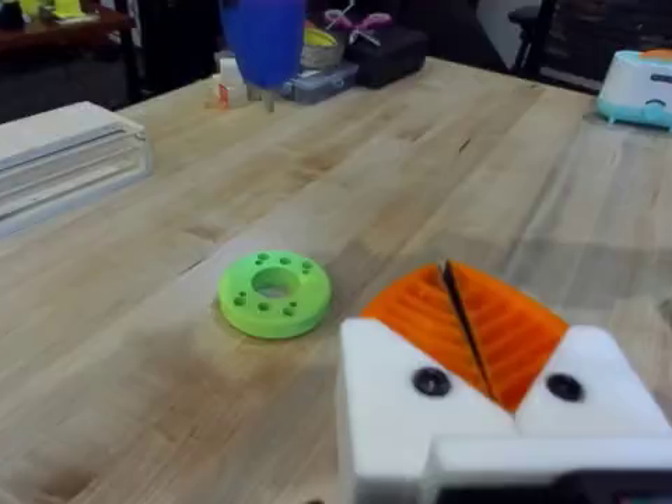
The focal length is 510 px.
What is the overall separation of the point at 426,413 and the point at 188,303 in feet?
1.064

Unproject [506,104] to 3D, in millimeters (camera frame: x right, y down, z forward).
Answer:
(266, -231, 808)

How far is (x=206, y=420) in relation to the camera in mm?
319

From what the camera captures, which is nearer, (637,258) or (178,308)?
(178,308)

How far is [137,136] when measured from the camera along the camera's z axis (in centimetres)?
52.7

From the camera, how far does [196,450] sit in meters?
0.303

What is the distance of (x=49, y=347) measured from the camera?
0.354m

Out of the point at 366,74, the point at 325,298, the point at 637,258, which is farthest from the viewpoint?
the point at 366,74

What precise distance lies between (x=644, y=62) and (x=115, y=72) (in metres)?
3.241

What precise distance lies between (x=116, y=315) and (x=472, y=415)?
0.339 m

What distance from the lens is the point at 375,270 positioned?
45.3cm

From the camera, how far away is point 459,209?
1.792ft

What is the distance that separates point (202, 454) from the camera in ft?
0.986

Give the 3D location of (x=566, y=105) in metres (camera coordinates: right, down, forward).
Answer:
(0.364, -0.232, 0.822)

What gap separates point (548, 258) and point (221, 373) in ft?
1.053

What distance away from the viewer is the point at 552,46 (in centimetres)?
163.8

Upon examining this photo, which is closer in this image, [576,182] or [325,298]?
[325,298]

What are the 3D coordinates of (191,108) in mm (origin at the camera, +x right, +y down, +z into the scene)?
(-203, -201, 711)

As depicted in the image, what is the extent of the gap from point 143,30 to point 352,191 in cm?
242.3

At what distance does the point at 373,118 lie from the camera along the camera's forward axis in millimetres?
725

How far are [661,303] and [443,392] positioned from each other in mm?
421

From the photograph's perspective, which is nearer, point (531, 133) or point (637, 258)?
point (637, 258)

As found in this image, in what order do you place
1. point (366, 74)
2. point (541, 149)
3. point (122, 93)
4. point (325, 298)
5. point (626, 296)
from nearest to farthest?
1. point (325, 298)
2. point (626, 296)
3. point (541, 149)
4. point (366, 74)
5. point (122, 93)
